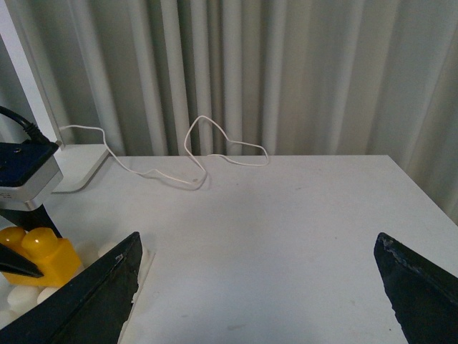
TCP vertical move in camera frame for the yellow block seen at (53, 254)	down
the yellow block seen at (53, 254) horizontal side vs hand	left
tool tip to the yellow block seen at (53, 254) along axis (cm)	11
